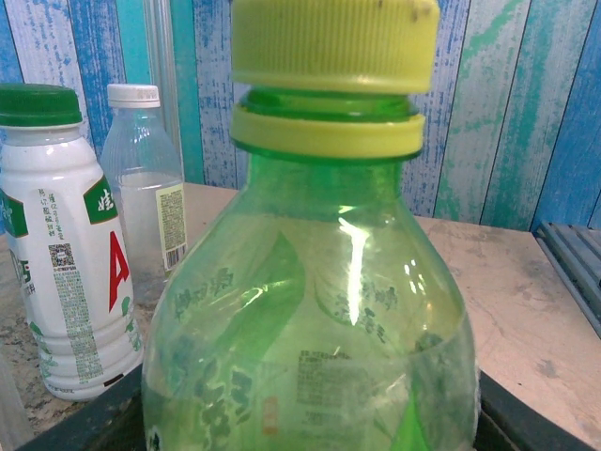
I want the one farther from the camera, the spot at pixel (538, 32) or the spot at pixel (73, 385). The spot at pixel (538, 32)
Estimate how far from the lens the spot at pixel (566, 204) is. No need to be exact. 600 millimeters
Tell me the distance from the viewpoint to the spot at pixel (572, 218). No need to be exact. 607 millimeters
